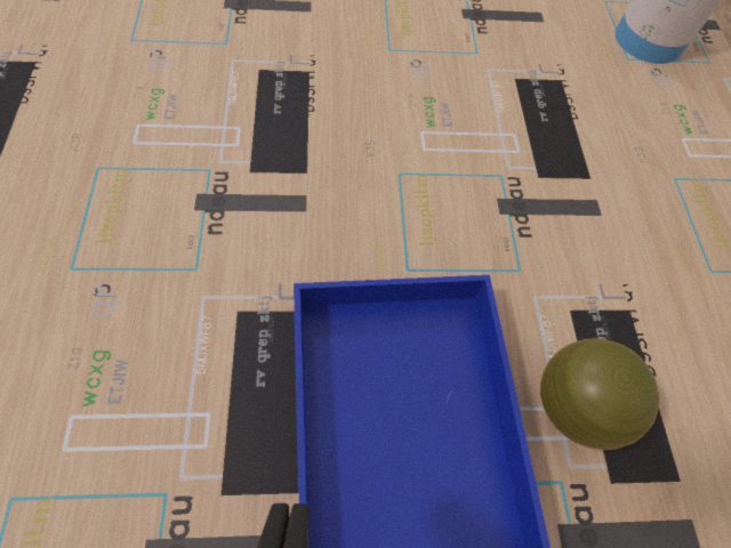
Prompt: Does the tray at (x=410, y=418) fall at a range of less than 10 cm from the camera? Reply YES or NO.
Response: NO

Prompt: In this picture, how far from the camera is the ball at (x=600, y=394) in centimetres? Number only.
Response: 21.1

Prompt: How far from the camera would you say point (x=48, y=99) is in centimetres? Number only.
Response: 32.3

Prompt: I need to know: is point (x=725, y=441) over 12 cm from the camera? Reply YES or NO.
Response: YES

